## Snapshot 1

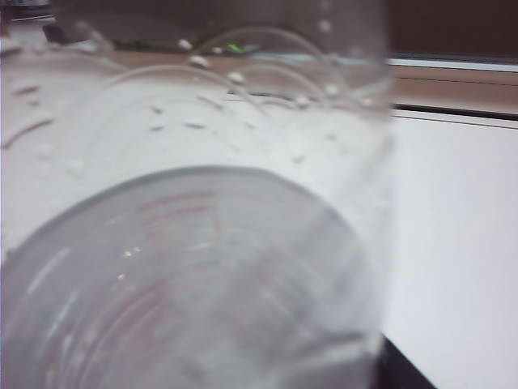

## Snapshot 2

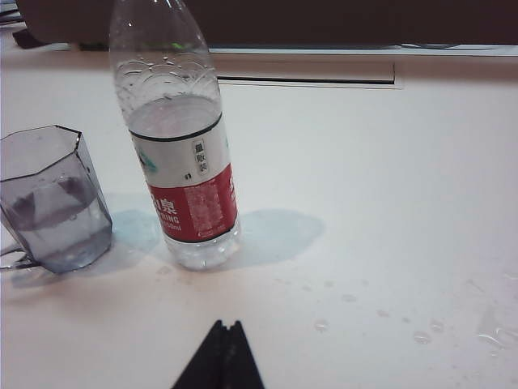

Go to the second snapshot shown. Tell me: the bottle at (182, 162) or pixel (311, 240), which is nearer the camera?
The bottle at (182, 162).
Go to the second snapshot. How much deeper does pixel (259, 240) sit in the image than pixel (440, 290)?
5 cm.
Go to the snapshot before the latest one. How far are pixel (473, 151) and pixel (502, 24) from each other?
20 cm.
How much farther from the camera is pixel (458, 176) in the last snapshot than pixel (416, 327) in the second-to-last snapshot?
19 cm.
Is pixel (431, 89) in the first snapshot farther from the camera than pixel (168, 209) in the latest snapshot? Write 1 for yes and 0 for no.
1
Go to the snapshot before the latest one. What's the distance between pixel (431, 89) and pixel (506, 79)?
9 cm.
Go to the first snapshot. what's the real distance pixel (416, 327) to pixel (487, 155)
19 cm.
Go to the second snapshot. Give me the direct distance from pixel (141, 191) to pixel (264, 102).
24 cm.
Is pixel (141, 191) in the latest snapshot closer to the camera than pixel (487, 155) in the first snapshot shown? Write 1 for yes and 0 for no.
0
